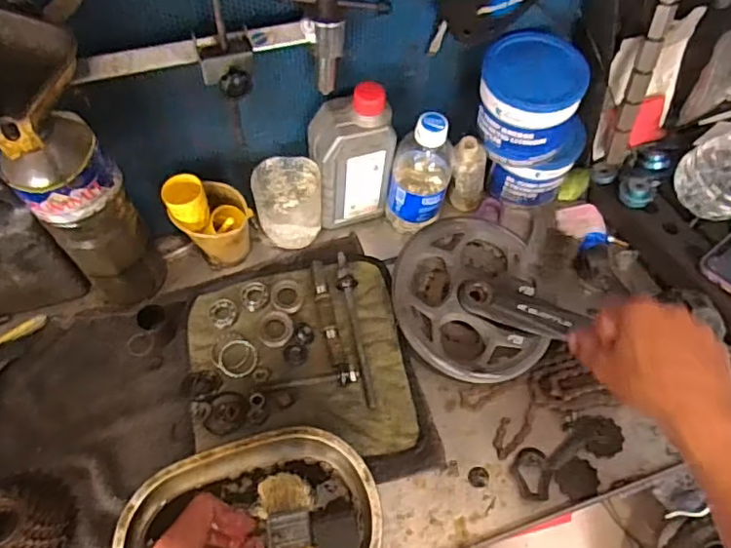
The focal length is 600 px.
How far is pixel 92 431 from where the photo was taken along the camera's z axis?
581 millimetres

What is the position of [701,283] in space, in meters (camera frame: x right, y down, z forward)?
(0.346, 0.010, 0.620)

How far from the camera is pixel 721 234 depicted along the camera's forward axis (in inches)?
26.23

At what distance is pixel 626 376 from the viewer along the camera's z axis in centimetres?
43.8

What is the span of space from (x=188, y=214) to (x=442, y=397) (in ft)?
1.029

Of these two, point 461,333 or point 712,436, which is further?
point 461,333

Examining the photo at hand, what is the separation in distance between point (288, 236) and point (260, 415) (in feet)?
0.655

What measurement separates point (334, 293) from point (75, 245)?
25.9cm

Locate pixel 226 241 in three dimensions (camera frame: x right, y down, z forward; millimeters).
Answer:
(-143, -34, 619)

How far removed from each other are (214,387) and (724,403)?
1.439 ft

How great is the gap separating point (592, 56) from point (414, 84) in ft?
0.610

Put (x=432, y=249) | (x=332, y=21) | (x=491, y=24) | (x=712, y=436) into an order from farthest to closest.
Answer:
(x=432, y=249) → (x=491, y=24) → (x=332, y=21) → (x=712, y=436)

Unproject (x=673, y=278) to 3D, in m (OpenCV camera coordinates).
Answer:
(0.334, 0.005, 0.651)

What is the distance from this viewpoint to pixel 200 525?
1.417 ft

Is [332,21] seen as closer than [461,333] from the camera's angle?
Yes

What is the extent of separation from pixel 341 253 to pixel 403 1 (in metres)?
0.266

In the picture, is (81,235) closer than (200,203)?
Yes

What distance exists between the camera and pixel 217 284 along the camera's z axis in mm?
657

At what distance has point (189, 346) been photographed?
0.624 metres

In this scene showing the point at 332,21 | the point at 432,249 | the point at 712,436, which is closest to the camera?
the point at 712,436

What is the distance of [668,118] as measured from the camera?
2.372ft

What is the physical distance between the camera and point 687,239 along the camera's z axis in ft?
2.123

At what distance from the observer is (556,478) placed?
0.569 meters
